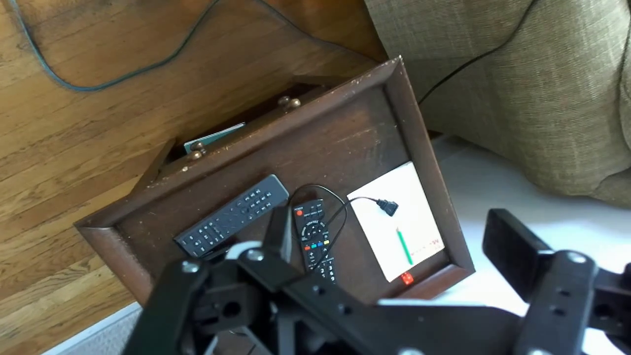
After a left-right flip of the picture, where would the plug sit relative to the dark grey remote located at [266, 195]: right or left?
left
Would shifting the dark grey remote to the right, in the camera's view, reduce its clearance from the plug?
yes
